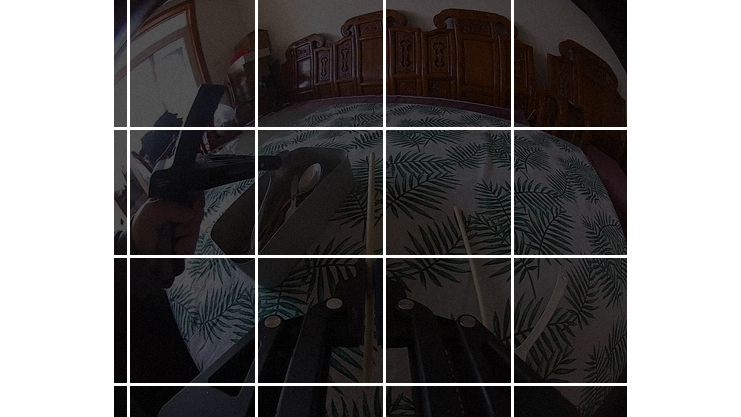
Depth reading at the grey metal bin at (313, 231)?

The camera is 230 mm from the grey metal bin at (313, 231).

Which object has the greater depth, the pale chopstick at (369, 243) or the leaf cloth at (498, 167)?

The leaf cloth is further.

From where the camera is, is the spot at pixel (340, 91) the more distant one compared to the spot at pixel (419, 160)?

yep

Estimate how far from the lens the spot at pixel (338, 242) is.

Close to 228 mm.

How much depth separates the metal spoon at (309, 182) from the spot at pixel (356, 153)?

Just about 95 mm.

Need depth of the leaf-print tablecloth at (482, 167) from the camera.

I'd say 284 mm.

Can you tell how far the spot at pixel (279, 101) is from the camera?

Roughly 1595 mm from the viewpoint.

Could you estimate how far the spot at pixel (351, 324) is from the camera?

Around 71 mm.

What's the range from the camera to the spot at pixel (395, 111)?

Depth: 530 mm.

